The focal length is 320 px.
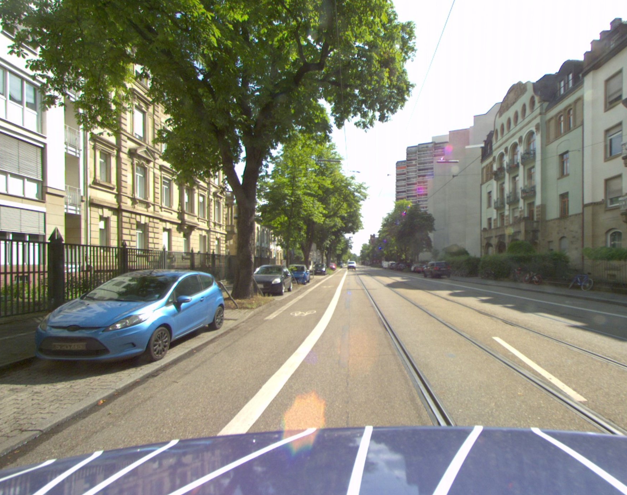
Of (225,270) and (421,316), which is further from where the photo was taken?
(225,270)

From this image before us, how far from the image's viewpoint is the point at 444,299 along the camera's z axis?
13.1 m

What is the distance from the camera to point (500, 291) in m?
16.3

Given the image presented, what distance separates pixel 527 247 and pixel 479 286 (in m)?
6.86

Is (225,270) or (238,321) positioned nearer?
(238,321)

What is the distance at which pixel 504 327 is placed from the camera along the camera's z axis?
24.1 feet

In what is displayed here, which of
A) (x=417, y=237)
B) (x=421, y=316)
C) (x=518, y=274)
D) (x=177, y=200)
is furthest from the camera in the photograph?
(x=417, y=237)

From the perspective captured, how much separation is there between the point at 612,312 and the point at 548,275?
1456 cm

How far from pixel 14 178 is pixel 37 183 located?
3.14 ft

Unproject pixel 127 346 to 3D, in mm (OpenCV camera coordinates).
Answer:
(-2703, 1502, 5380)

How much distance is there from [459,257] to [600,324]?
2812 cm

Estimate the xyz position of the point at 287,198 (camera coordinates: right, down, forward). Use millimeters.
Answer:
(-1325, -2898, 20160)

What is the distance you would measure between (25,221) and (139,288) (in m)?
12.4

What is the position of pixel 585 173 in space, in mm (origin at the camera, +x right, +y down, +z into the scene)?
(20564, -5692, 21563)

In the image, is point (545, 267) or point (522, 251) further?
point (522, 251)

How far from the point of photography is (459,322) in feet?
26.5

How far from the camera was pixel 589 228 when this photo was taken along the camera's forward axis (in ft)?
68.7

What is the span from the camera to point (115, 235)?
858 inches

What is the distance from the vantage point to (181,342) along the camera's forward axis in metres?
6.68

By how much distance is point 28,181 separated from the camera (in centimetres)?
1692

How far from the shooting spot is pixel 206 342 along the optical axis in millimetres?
7667

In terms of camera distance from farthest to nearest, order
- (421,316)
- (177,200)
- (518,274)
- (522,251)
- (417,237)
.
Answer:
(417,237)
(177,200)
(522,251)
(518,274)
(421,316)

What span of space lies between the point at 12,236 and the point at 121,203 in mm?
6618
